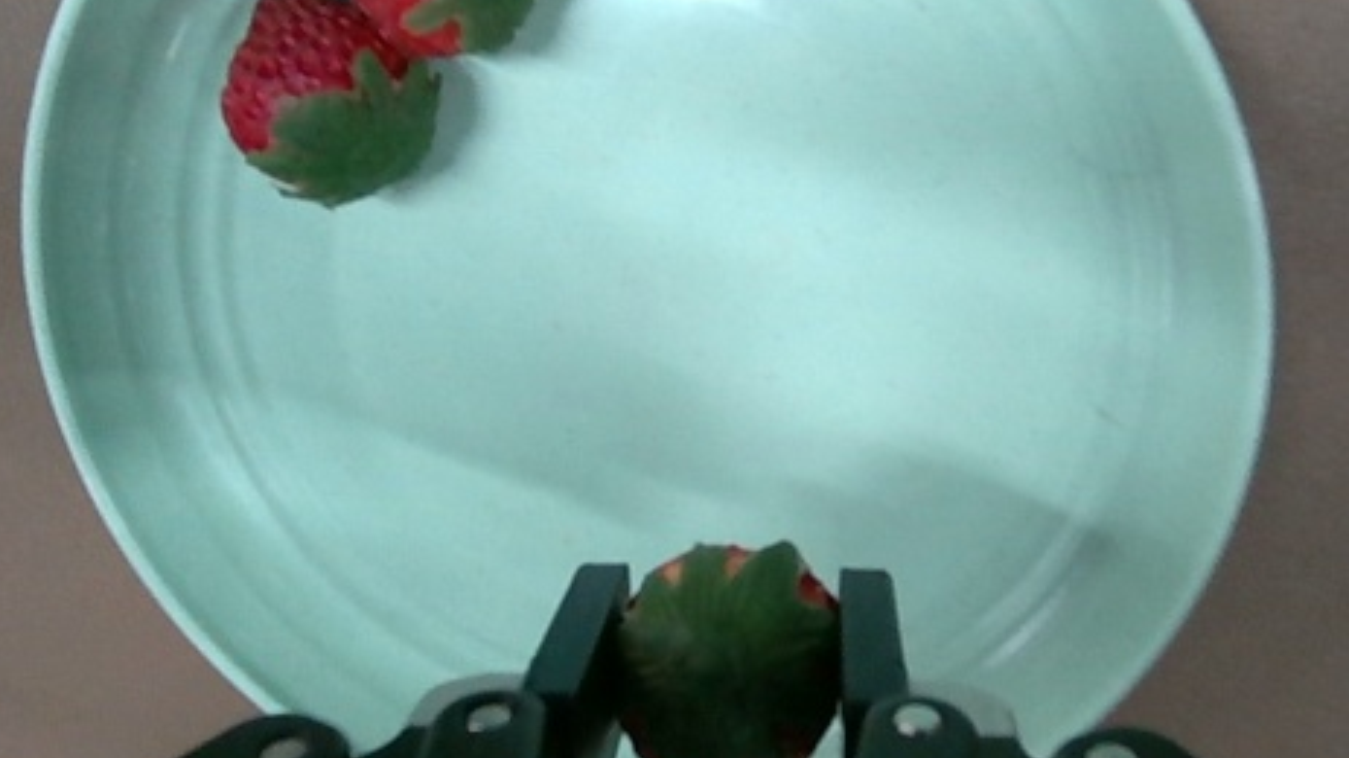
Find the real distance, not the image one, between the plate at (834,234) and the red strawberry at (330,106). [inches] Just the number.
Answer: 3.2
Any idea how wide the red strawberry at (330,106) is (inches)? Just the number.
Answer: 1.2
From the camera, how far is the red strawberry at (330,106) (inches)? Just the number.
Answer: 6.6
